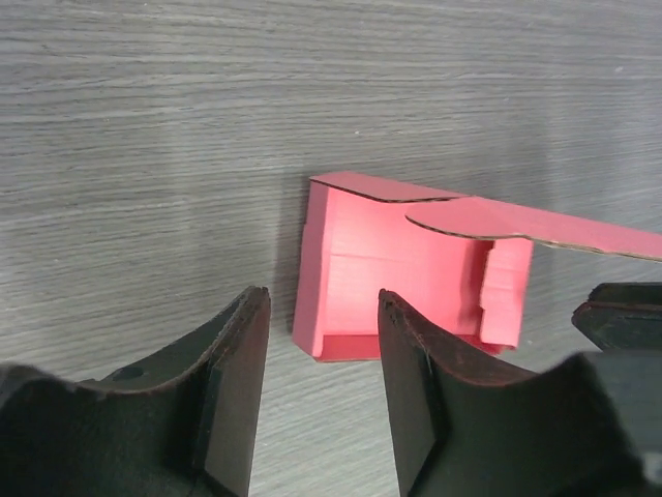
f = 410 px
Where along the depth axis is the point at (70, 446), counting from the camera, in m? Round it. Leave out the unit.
0.04
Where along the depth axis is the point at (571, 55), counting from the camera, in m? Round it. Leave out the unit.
0.26
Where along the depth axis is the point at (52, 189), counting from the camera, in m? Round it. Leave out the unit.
0.15
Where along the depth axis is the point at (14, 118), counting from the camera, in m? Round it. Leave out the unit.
0.15
